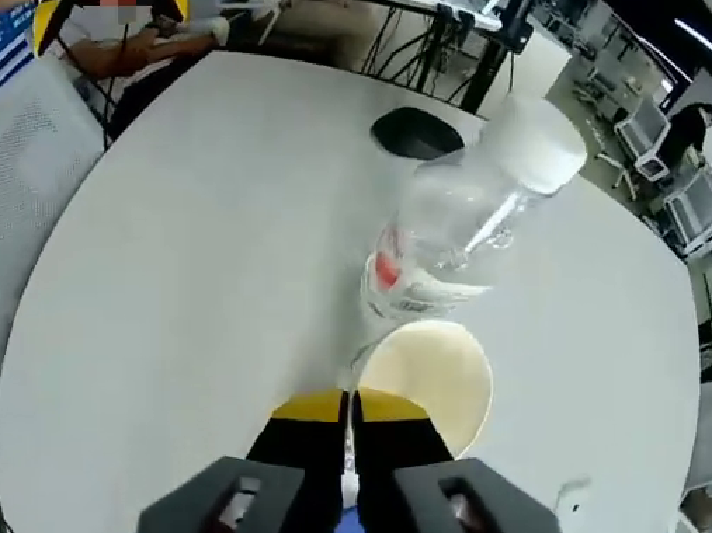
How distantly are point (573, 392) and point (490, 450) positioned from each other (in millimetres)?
118

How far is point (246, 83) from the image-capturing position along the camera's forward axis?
11.92 inches

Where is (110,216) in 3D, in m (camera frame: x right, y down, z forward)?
(-0.228, -0.044, 0.202)

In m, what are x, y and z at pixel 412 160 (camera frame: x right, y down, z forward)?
(0.059, -0.110, 0.290)

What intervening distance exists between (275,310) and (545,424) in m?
0.258

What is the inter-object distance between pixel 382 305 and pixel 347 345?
0.056 meters

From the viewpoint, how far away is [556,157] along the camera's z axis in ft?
0.207

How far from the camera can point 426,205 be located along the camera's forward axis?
11.0cm

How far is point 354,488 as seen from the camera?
0.154m

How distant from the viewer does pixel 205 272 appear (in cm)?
20.4

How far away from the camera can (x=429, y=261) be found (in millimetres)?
112

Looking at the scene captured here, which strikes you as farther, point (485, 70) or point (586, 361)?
point (485, 70)

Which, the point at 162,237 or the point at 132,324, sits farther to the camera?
the point at 162,237

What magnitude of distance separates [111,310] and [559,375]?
0.400m

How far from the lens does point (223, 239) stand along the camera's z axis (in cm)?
21.7

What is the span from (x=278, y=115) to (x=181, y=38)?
775 millimetres

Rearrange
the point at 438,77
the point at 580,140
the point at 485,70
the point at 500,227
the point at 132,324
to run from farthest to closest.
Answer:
the point at 438,77 → the point at 485,70 → the point at 132,324 → the point at 500,227 → the point at 580,140

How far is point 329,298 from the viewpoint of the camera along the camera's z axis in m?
0.215

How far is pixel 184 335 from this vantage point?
0.182 m

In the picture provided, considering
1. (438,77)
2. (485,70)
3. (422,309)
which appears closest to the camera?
(422,309)

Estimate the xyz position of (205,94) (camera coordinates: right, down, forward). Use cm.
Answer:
(-18.4, -21.1, 28.5)

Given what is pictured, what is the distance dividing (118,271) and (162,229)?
0.176 ft

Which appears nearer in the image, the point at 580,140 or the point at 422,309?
the point at 580,140
